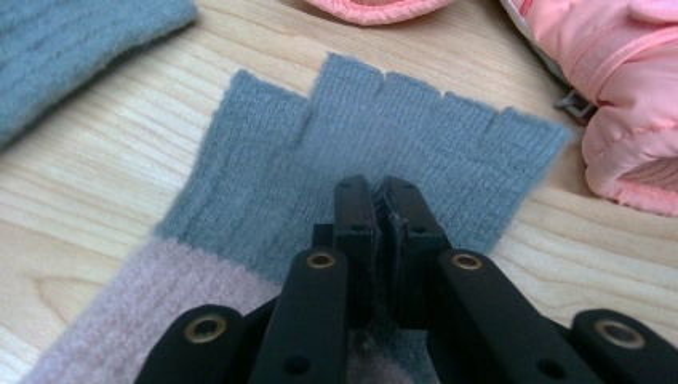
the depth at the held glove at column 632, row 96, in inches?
4.3 inches

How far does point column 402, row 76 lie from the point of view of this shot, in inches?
5.0 inches

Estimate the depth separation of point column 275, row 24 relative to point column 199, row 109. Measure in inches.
1.0 inches

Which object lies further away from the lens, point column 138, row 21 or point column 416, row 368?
point column 138, row 21

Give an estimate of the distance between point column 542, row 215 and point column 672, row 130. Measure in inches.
1.7 inches

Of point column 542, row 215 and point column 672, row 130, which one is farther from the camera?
point column 542, row 215

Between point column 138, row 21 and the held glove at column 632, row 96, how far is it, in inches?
7.0 inches

